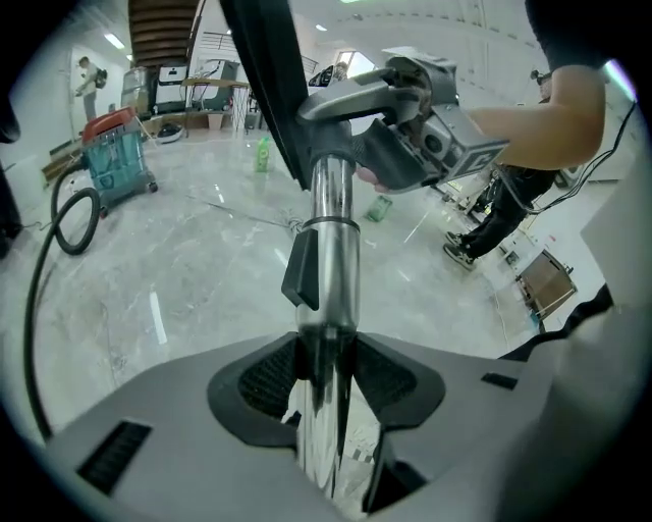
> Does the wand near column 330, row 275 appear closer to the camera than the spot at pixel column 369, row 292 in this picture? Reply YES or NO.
YES
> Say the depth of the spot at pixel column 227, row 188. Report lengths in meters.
0.689
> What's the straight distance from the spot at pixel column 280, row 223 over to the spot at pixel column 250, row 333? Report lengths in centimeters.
43.7
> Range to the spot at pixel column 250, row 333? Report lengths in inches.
12.6
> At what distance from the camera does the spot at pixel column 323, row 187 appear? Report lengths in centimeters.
10.3
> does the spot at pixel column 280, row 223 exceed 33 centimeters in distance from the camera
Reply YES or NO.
YES
